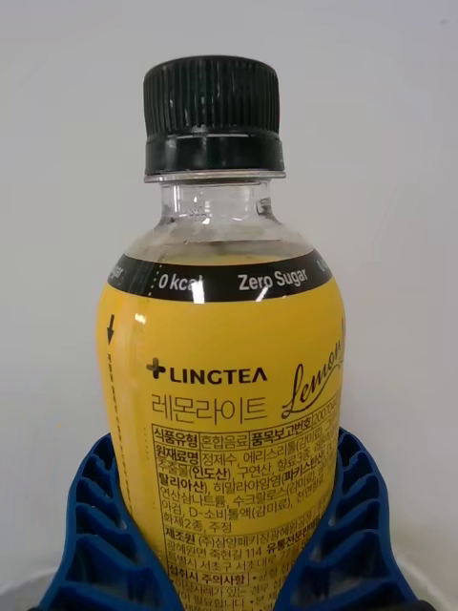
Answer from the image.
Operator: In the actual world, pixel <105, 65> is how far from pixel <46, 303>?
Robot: The 3D distance between pixel <105, 65> and pixel <46, 303> comes to 0.164 metres.
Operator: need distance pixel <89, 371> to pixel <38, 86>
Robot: The Euclidean distance from pixel <89, 371> to pixel <38, 86> measures 0.198 metres.
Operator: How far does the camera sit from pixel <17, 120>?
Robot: Pixel <17, 120> appears at a camera distance of 0.239 metres.
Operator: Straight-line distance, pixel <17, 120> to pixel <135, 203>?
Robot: The distance separating pixel <17, 120> and pixel <135, 203> is roughly 0.091 metres.
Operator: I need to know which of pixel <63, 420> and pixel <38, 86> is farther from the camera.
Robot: Ranking pixel <63, 420> and pixel <38, 86> by depth, the farther comes out as pixel <63, 420>.
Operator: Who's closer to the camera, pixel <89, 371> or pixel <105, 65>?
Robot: Looking at pixel <89, 371> and pixel <105, 65>, the camera sits closer to pixel <105, 65>.
